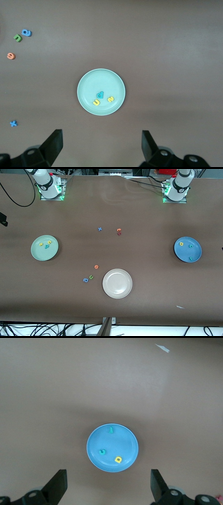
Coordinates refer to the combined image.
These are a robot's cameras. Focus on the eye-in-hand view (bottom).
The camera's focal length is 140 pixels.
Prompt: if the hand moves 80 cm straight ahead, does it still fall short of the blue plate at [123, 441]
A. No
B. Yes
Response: A.

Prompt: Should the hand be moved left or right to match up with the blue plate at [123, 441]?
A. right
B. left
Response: A.

